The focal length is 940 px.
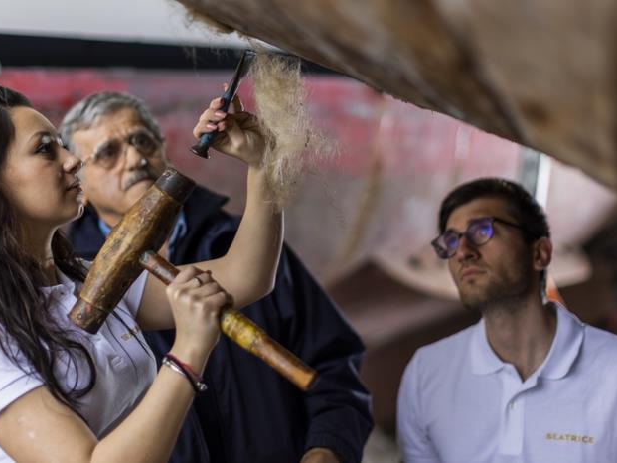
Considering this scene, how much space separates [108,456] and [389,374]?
131 inches

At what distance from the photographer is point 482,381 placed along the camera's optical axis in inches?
91.7

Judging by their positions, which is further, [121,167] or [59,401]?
[121,167]

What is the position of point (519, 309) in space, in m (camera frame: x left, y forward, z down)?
(-0.53, 2.35, 0.19)

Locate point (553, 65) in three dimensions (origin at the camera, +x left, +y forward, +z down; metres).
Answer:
(-0.17, 0.66, -0.12)

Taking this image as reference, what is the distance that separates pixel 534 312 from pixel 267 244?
2.71ft

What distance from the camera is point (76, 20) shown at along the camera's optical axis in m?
3.10

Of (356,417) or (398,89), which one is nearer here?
(398,89)

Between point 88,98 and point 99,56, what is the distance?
68 centimetres

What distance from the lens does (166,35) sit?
3.48m

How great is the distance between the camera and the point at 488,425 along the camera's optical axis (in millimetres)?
2262

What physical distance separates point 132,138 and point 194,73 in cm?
110

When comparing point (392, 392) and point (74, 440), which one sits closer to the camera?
point (74, 440)

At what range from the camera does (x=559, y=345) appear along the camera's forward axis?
226 centimetres

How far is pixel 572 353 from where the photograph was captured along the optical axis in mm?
2243

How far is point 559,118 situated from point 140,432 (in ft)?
2.95

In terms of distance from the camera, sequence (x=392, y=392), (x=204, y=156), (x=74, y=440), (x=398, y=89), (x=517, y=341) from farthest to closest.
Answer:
(x=392, y=392) > (x=517, y=341) > (x=204, y=156) > (x=74, y=440) > (x=398, y=89)

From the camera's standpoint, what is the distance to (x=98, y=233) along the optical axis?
247cm

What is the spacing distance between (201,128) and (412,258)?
3.09 m

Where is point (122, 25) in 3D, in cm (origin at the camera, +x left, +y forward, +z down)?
(66, 332, -73)

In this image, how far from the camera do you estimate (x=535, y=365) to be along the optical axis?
7.53ft

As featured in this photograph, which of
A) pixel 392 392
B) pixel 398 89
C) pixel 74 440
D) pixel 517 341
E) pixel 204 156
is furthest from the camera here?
pixel 392 392

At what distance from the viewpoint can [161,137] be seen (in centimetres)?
253
